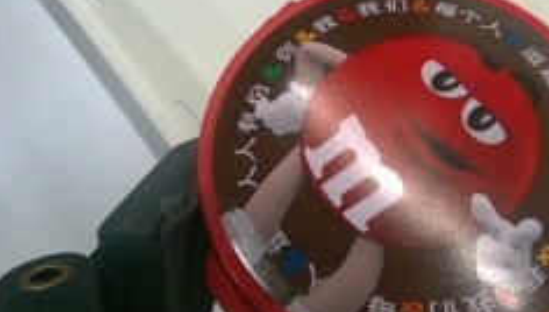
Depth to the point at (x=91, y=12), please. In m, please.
The camera is 0.284 metres from the point at (x=91, y=12).
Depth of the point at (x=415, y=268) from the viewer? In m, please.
It's 0.071 metres away.
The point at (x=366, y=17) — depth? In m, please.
Around 0.087 metres.
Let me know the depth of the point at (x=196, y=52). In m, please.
The camera is 0.260 metres from the point at (x=196, y=52).
